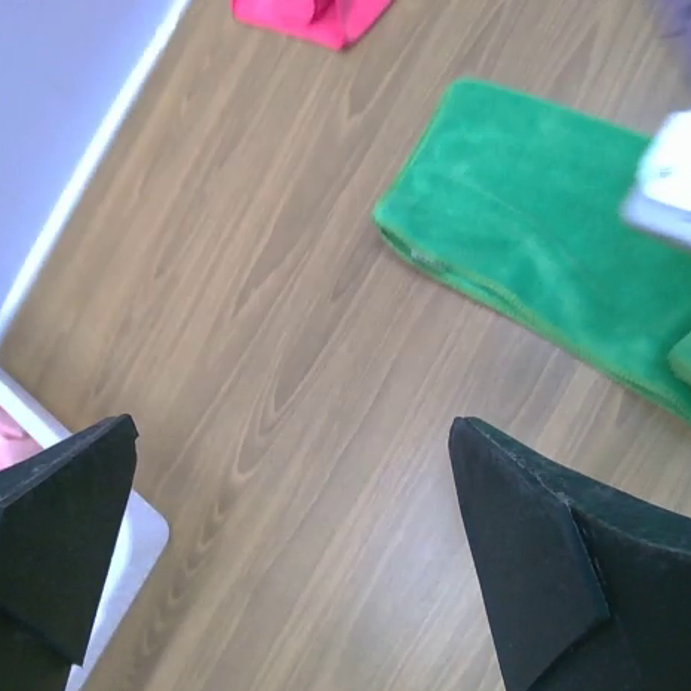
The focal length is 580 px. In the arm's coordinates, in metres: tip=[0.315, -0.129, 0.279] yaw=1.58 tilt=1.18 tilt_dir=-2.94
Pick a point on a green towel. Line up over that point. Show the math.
Green towel: at (503, 206)
Where the gripper would land: (474, 478)
Offset right in the image ≈ 0.036 m
Offset up in the image ≈ 0.185 m
Image right, in the arm's axes = (cos(yaw), sin(yaw)) = (cos(1.58), sin(1.58)) = (-0.009, 1.000)
Image up, in the arm's axes = (-sin(yaw), cos(yaw)) = (-1.000, -0.009)
Move = offset right × image right + offset up × image up = 0.036 × (-0.009, 1.000) + 0.185 × (-1.000, -0.009) = (-0.185, 0.034) m
Target = tip + move = (0.315, -0.129) + (-0.185, 0.034) = (0.130, -0.095) m
Length of the move = √((-0.185)² + 0.034²) = 0.188 m
Lined up before moving (within 0.02 m)? 0.188 ≥ 0.02, so no
